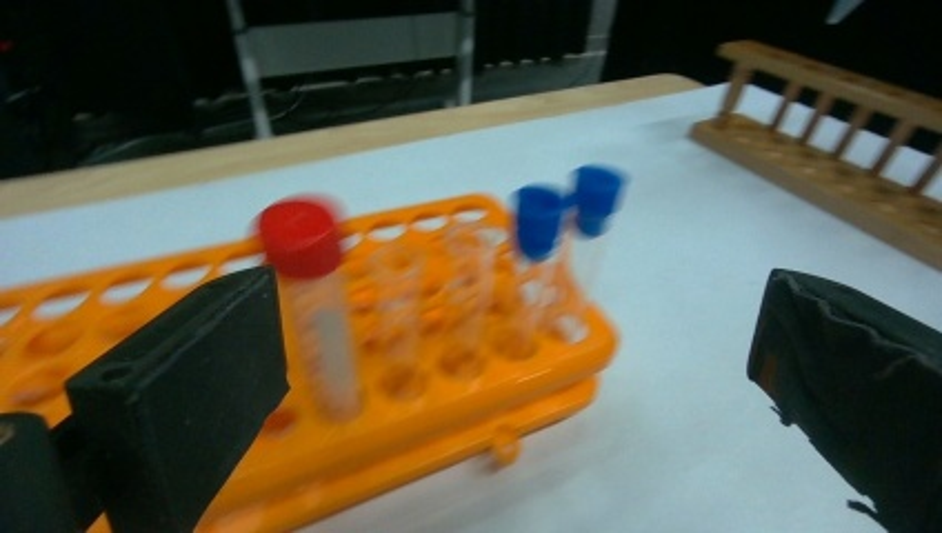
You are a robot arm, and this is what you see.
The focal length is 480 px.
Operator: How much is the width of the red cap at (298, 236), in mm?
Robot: about 17 mm
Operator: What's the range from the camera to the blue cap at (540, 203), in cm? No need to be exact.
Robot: about 14 cm
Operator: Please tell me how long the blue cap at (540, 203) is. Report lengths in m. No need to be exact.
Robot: about 0.02 m
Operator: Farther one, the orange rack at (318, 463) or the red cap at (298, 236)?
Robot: the orange rack
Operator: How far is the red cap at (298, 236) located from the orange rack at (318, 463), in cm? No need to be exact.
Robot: about 8 cm
